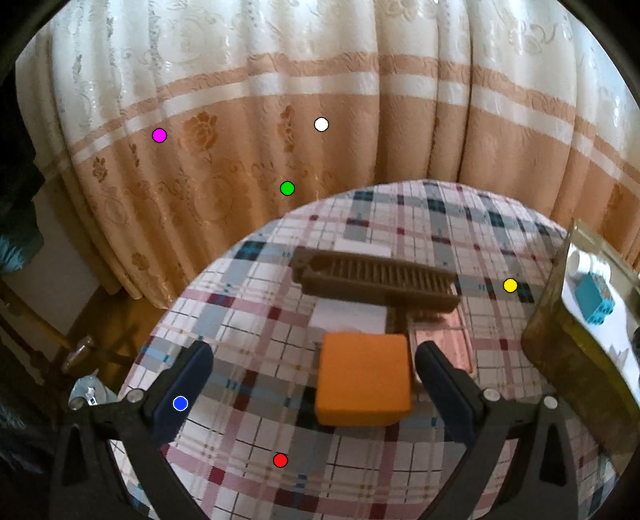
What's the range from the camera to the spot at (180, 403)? 7.1 cm
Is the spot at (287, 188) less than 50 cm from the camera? Yep
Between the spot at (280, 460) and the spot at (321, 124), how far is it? 44.0 cm
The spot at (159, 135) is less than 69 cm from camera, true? Yep
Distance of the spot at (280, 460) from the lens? 9.6 cm
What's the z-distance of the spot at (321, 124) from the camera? 36.2 cm
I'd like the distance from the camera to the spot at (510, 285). 16.5 cm
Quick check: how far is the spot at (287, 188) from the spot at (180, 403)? 35.5 cm
